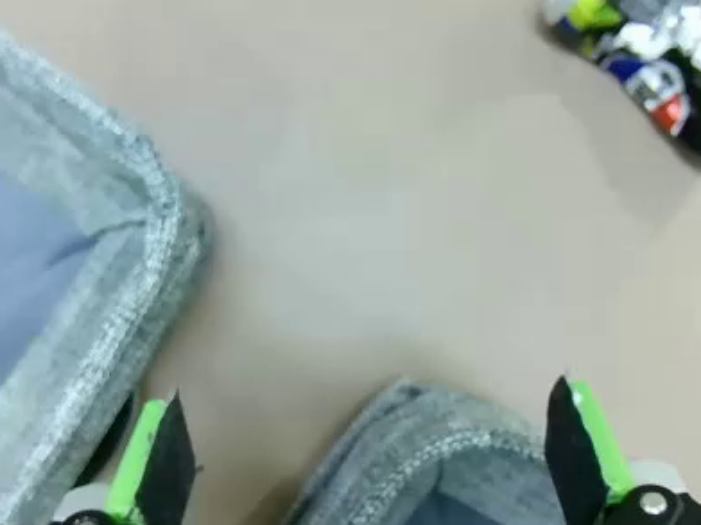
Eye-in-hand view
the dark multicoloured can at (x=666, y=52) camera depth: 24.5 cm
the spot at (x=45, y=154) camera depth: 22.6 cm
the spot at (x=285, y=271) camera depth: 24.8 cm
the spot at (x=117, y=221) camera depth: 22.7 cm
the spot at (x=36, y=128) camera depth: 22.5 cm
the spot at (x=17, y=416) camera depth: 21.9 cm
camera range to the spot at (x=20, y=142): 22.7 cm
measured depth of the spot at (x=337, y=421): 24.6 cm
